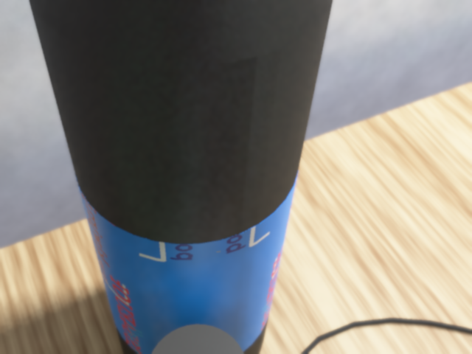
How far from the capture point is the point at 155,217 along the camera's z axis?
18.3cm

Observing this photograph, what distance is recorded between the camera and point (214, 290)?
0.729ft

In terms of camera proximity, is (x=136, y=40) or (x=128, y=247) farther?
(x=128, y=247)

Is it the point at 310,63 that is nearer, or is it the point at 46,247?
the point at 310,63

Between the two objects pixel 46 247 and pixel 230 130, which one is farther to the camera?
pixel 46 247

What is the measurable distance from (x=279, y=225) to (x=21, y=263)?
0.21m

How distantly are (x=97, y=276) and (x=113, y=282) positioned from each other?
12.5 cm

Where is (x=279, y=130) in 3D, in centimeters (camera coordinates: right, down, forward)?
(1.3, -1.4, 16.8)

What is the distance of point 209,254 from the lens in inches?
7.92

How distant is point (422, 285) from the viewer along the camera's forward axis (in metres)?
0.36

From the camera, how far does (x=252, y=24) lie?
135 millimetres

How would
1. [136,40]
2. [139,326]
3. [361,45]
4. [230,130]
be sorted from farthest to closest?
[361,45] → [139,326] → [230,130] → [136,40]

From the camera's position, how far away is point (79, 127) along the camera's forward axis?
0.17 meters

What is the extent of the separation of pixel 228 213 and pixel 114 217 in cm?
4.0

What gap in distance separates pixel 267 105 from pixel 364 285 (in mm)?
239

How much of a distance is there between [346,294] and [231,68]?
25.3 cm

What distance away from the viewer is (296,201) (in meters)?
0.40

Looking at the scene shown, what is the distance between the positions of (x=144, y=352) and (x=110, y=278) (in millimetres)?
60

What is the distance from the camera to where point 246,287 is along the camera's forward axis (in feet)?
0.77

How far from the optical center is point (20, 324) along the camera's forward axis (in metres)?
0.34

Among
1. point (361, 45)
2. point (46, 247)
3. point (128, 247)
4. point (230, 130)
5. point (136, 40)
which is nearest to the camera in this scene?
point (136, 40)

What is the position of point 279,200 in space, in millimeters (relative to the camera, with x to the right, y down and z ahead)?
(15, 8, 202)

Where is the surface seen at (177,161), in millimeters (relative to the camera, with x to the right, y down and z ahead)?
(-17, -5, 161)
